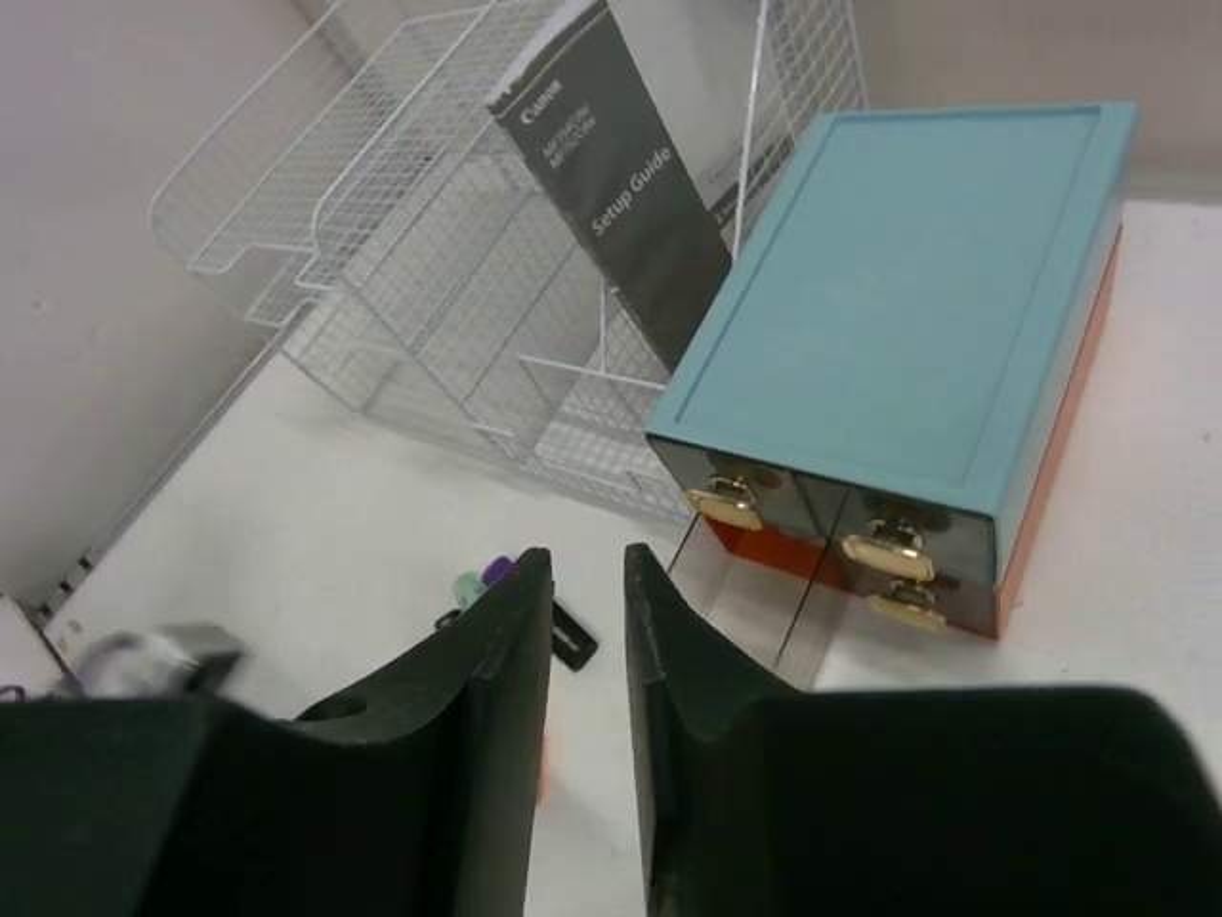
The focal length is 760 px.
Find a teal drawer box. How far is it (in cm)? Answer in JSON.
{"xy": [881, 358], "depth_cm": 33.7}
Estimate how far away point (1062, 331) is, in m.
0.307
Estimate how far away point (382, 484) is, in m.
0.656
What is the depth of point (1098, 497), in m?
0.408
